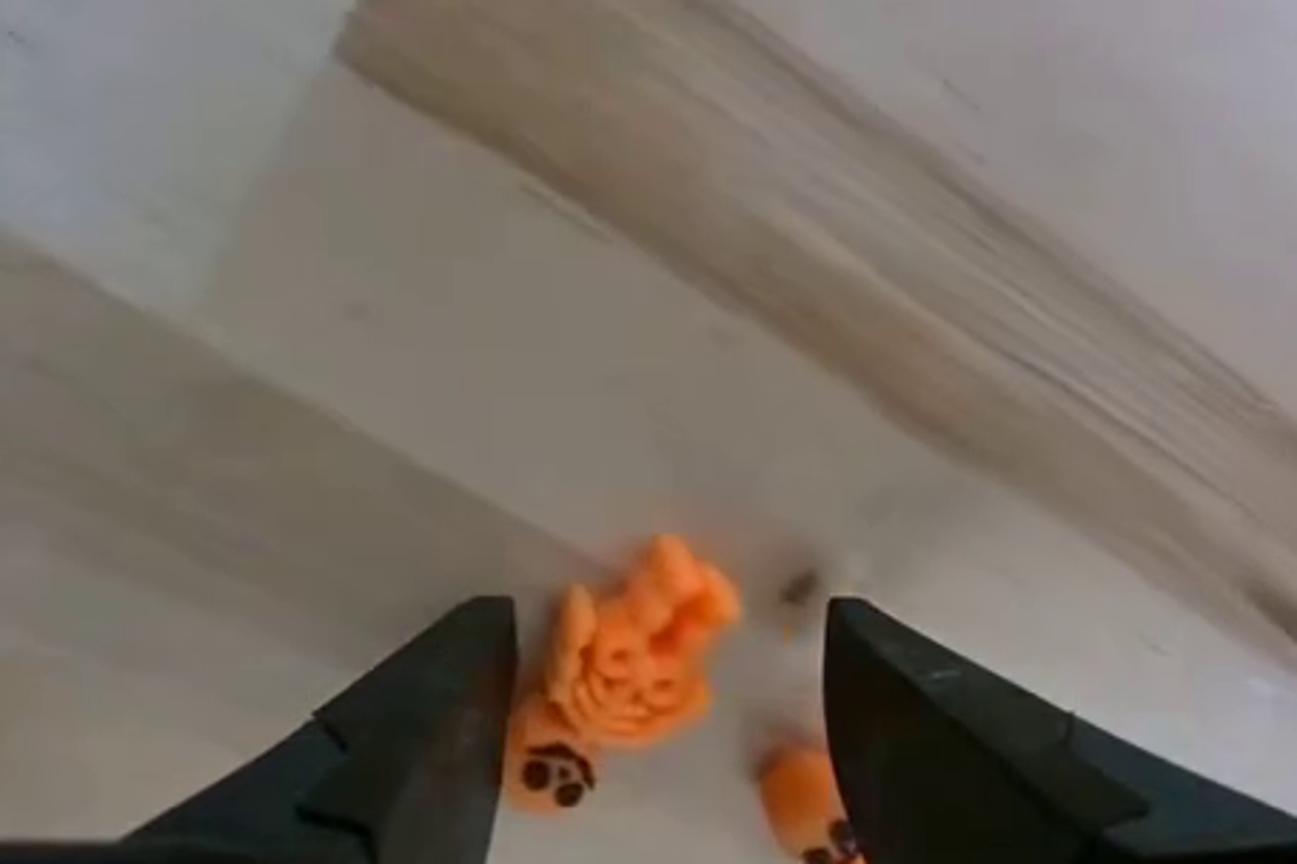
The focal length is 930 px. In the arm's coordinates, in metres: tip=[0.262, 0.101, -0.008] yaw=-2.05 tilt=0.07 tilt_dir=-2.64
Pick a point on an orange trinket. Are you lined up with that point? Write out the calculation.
Orange trinket: pixel (619, 665)
Spot straight below the gripper: (686, 651)
Error right in the image ≈ -0.008 m
Error up in the image ≈ 0.003 m
Image right, in the arm's axes = (cos(yaw), sin(yaw)) = (cos(-2.05), sin(-2.05)) = (-0.461, -0.887)
Image up, in the arm's axes = (-sin(yaw), cos(yaw)) = (0.887, -0.461)
Move = error right × image right + error up × image up = -0.008 × (-0.461, -0.887) + 0.003 × (0.887, -0.461) = (0.006, 0.006) m
New position = tip + move = (0.262, 0.101) + (0.006, 0.006) = (0.268, 0.107) m
Length of the move = √(0.006² + 0.006²) = 0.008 m
Lined up (within 0.02 m)? 0.008 < 0.02, so yes
